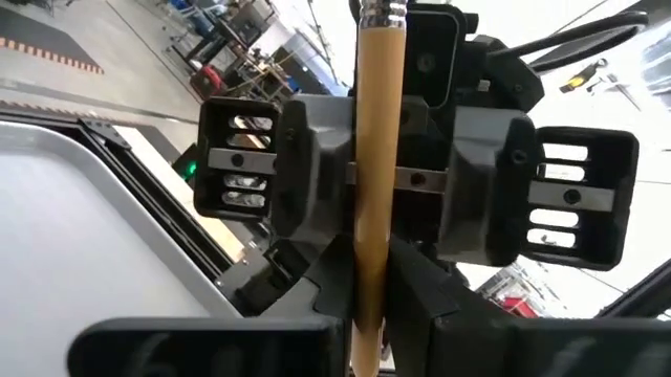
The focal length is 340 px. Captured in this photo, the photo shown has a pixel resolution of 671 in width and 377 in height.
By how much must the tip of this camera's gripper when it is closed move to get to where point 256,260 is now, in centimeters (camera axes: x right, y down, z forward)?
(-15.7, 10.6, 50.4)

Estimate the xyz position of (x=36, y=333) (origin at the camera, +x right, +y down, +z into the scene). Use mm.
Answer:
(-246, 116, 275)

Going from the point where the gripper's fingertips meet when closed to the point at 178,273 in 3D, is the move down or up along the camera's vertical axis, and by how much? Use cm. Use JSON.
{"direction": "down", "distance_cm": 9.3}

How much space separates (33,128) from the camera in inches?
16.38

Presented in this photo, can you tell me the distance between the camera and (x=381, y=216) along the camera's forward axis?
0.262ft

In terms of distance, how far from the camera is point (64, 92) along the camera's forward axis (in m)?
2.245

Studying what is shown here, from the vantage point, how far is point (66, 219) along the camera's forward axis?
0.382 metres

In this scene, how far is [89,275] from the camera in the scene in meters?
0.352

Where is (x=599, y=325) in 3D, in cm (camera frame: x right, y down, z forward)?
(2.8, 1.4, 3.5)

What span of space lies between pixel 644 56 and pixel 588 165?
8.241 feet

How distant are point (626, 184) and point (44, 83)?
2909 millimetres

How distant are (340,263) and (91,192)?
492 mm

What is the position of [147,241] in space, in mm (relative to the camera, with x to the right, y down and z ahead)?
(-258, 68, 457)

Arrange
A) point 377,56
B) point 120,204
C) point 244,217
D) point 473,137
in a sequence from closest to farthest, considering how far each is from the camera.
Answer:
point 377,56
point 473,137
point 244,217
point 120,204

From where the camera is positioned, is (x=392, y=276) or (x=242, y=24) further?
(x=242, y=24)

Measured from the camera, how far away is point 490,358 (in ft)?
0.131

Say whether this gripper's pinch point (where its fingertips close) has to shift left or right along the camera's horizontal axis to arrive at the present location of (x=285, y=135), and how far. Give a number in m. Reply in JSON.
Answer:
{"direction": "left", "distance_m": 0.030}

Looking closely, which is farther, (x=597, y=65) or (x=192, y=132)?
(x=192, y=132)

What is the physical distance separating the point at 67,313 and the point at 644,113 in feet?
12.312

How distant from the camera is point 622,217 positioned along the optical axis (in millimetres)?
135

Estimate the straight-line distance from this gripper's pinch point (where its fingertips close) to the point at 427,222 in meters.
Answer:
0.053

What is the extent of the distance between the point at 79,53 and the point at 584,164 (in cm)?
370.4

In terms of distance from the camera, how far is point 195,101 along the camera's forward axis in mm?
4504

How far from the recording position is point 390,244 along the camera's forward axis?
94mm

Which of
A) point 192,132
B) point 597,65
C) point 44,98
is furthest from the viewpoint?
point 192,132

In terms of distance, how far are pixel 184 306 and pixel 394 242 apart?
414 millimetres

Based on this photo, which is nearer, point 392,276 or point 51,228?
point 392,276
